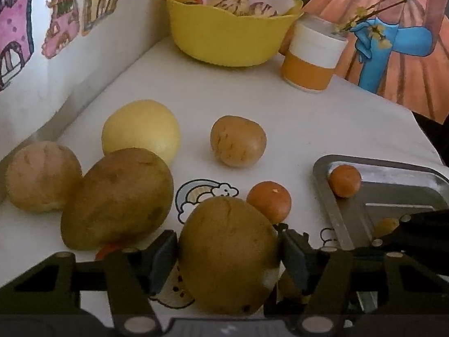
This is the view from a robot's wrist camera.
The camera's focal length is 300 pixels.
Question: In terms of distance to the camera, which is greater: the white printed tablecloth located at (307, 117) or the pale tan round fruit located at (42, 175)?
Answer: The white printed tablecloth.

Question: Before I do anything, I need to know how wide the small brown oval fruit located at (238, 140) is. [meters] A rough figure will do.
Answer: Roughly 0.05 meters.

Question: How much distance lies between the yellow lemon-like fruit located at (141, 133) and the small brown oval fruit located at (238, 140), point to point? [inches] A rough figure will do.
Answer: Roughly 3 inches.

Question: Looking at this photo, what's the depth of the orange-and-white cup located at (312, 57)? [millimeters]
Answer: Roughly 401 millimeters.

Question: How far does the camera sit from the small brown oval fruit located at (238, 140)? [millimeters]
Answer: Roughly 239 millimeters.

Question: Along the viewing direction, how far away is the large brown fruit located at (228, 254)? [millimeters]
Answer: Roughly 133 millimeters.

